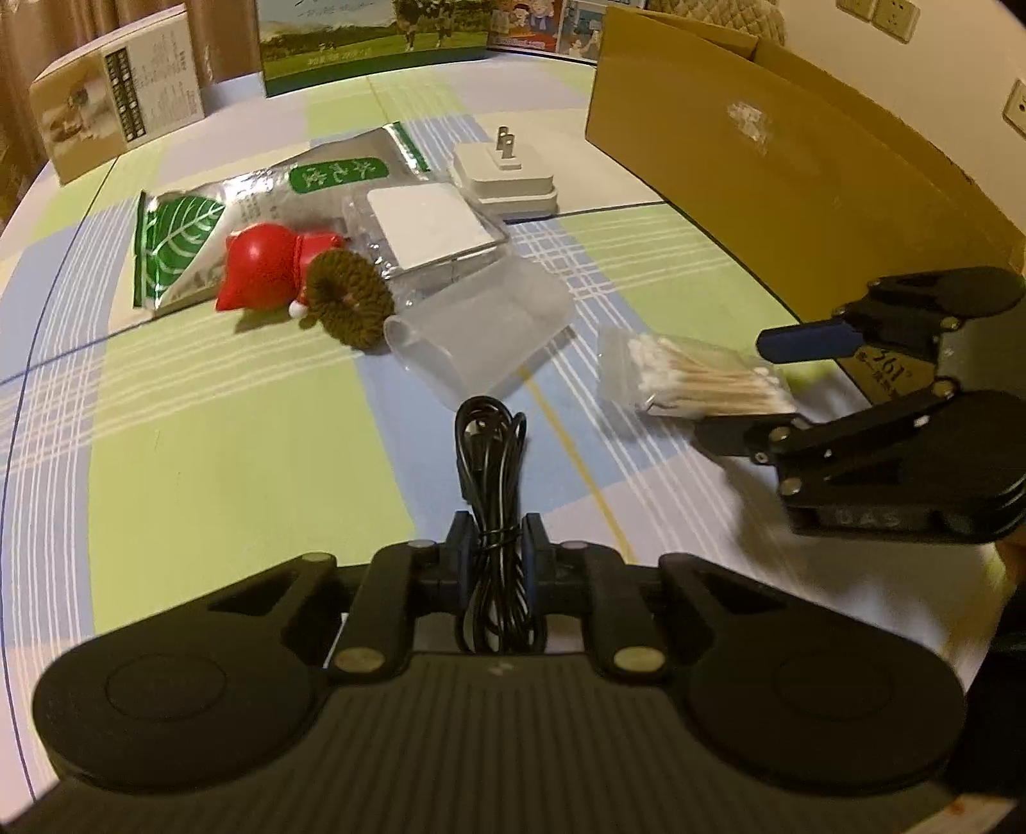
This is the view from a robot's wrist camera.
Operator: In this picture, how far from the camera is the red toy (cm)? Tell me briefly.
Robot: In camera coordinates, the red toy has a depth of 20.2 cm.
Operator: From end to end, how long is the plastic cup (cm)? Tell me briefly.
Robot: Lengthwise, the plastic cup comes in at around 8.2 cm.
